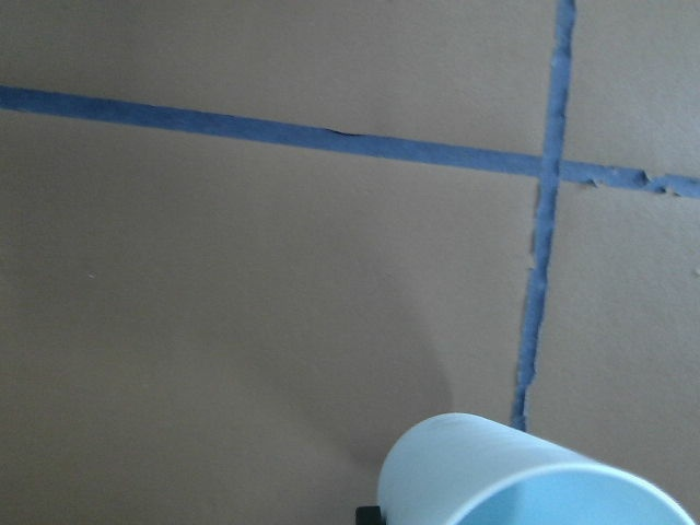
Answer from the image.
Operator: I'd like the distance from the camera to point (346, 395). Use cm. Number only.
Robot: 22.6
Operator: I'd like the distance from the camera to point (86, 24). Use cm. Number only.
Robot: 21.5
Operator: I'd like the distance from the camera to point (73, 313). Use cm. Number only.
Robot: 21.4
